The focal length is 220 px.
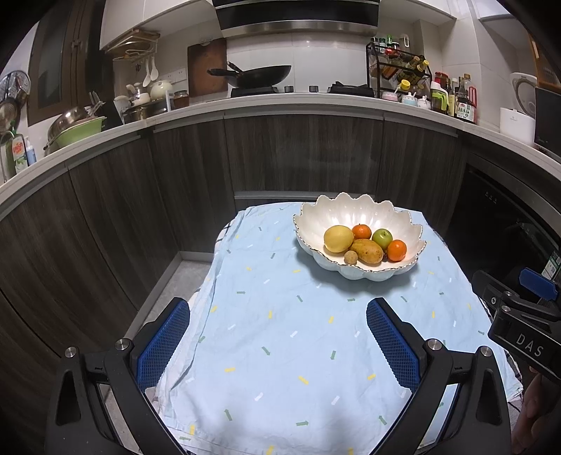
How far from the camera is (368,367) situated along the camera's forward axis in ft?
0.786

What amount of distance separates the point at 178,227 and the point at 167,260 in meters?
0.182

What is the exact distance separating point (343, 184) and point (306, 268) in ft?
1.673

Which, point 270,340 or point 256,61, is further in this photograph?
point 256,61

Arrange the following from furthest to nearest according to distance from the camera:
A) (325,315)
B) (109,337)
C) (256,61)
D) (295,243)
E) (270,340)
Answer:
(256,61) > (109,337) > (295,243) > (325,315) > (270,340)

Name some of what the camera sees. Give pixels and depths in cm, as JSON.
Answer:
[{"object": "small brown fruit", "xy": [350, 258], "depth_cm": 40.2}, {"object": "crowded kitchen counter", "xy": [281, 102], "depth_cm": 62.4}, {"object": "light blue cloth", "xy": [281, 350], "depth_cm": 27.6}, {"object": "white scalloped bowl", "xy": [357, 210], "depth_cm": 52.7}, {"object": "mango", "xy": [367, 250], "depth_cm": 39.3}, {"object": "green apple", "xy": [382, 239], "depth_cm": 41.1}]

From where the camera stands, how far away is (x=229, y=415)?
0.194 m

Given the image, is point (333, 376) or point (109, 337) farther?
point (109, 337)

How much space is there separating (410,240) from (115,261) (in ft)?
3.093

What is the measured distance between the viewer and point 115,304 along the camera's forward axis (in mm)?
629

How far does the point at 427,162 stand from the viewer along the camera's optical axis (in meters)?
0.671

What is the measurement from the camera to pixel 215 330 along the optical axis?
303mm

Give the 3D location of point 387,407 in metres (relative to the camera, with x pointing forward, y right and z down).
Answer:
(0.183, 0.139, 0.216)

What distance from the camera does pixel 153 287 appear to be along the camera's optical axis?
891 mm

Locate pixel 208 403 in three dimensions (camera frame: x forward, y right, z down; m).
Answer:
(0.205, -0.089, 0.212)

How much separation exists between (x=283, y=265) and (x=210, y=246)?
2.422 feet

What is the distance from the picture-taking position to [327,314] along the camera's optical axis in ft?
1.066

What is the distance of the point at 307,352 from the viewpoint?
10.70 inches
